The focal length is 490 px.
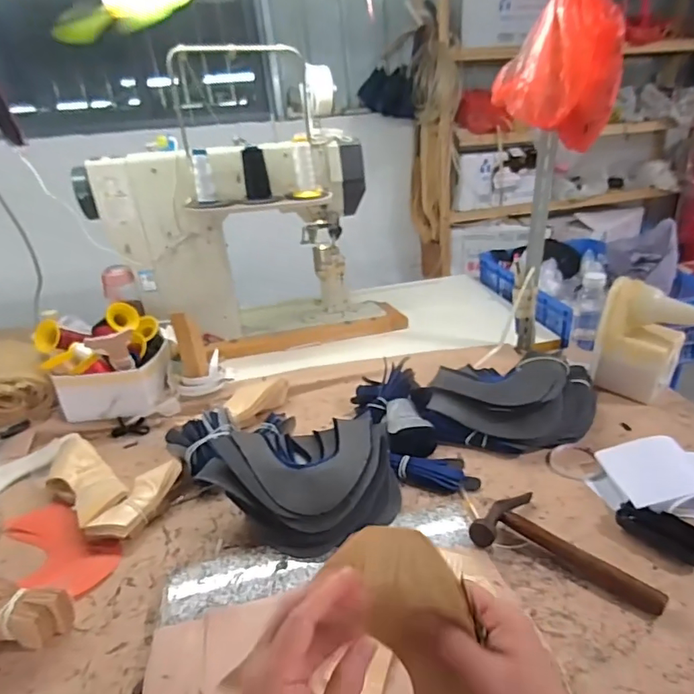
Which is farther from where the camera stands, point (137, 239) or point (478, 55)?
point (478, 55)

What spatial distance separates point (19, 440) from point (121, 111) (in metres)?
1.93

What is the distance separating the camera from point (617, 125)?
7.807 feet

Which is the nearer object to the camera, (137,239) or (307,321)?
(137,239)

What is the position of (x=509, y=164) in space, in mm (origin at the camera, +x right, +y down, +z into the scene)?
(750, -822, 2247)

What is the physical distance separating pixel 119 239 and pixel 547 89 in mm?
868

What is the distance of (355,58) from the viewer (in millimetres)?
2361

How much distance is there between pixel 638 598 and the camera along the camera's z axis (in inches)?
20.30

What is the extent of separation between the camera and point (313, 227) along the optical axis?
1.22 m

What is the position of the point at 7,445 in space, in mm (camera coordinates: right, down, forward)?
(-602, 180, 919)

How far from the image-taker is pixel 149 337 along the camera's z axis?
3.505 feet

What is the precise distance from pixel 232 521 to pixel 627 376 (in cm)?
71.2

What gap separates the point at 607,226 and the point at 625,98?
0.58 metres

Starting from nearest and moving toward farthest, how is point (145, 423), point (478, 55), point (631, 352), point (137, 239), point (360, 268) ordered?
point (631, 352), point (145, 423), point (137, 239), point (478, 55), point (360, 268)

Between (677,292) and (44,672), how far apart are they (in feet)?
4.71

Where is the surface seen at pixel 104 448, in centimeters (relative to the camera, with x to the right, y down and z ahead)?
(-43.9, 19.0, 92.6)

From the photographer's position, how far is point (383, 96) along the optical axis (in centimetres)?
217.3

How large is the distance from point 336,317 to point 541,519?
2.434 ft

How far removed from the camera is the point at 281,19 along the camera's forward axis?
2186mm

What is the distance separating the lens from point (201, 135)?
3.665 ft

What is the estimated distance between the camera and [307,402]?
0.98 metres

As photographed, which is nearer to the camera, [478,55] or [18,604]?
[18,604]

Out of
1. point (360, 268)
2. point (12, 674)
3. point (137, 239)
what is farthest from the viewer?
point (360, 268)
